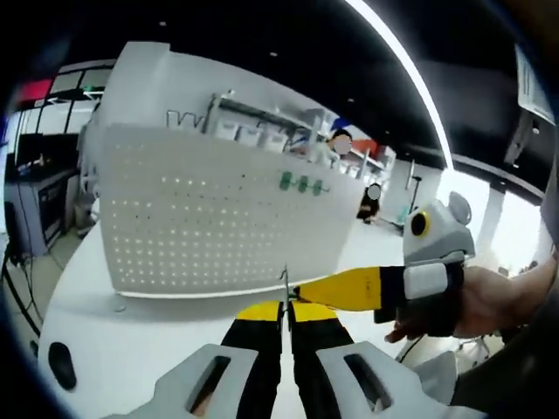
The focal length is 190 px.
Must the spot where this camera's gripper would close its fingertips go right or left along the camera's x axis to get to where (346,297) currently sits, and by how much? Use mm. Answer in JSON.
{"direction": "right", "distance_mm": 37}

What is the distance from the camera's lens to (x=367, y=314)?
46.9cm

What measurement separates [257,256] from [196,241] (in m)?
0.16

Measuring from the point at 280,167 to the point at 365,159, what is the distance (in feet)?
11.79

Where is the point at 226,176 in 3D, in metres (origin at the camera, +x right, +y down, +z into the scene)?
(-0.110, -0.071, 0.348)

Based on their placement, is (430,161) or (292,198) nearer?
(292,198)

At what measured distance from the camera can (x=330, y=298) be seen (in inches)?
3.58

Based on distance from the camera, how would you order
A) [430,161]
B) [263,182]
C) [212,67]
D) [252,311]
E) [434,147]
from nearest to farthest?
[252,311], [263,182], [212,67], [434,147], [430,161]

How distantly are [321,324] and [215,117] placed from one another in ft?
7.49

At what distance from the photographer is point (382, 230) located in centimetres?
180.5

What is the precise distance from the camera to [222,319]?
0.36m

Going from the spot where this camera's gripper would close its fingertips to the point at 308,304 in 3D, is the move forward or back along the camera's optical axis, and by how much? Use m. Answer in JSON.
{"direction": "back", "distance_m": 0.028}

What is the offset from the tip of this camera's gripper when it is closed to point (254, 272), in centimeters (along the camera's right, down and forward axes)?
(-7.1, 10.6, 34.1)

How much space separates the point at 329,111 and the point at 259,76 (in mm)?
1693

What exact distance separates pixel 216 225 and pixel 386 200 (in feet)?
17.69

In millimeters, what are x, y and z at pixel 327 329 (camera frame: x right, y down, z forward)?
(19, 50, 66)

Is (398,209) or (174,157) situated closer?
(174,157)

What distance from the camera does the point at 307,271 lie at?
581mm

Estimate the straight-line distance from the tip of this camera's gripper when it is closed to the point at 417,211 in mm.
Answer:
152

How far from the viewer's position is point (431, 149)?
3329 mm

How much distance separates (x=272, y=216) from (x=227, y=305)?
25.3 centimetres

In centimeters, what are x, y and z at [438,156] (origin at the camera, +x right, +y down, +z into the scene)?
(415.5, -151.3, 348.8)

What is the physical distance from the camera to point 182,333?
10.92 inches

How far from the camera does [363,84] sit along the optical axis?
216.6 centimetres

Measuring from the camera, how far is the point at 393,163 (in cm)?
459.4

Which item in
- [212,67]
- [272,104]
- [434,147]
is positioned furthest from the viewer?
[434,147]

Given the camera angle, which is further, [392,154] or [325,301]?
[392,154]
